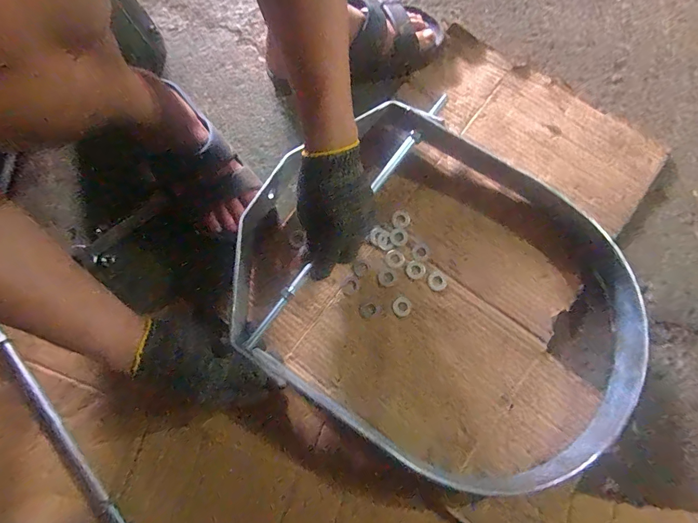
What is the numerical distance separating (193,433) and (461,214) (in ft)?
1.485

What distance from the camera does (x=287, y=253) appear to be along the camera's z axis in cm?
51.2

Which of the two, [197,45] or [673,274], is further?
[197,45]

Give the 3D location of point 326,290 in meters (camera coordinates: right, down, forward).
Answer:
(-0.030, 0.039, 0.490)

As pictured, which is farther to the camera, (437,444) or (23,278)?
(437,444)

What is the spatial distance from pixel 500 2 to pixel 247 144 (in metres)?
0.471

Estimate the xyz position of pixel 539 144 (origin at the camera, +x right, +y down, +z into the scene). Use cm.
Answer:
(27.5, -16.9, 53.0)

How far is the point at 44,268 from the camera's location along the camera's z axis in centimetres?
32.8

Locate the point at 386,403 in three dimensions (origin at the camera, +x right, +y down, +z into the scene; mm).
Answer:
(47, 178, 461)

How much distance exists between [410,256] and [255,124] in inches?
12.26

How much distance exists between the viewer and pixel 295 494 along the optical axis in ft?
1.484

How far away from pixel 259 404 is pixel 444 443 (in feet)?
0.779

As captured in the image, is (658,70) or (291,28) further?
(658,70)

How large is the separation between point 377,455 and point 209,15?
28.60 inches

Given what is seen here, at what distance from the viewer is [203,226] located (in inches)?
19.76

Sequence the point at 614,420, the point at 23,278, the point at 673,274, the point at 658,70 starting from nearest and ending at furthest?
the point at 23,278 < the point at 614,420 < the point at 673,274 < the point at 658,70

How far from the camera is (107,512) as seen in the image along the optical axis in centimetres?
43.2

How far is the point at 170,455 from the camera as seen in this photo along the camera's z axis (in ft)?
1.495

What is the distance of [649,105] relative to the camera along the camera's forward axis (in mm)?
550

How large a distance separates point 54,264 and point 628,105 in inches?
29.80

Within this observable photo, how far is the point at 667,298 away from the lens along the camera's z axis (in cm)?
48.9

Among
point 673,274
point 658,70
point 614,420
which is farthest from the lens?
point 658,70

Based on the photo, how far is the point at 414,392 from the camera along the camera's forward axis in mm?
464
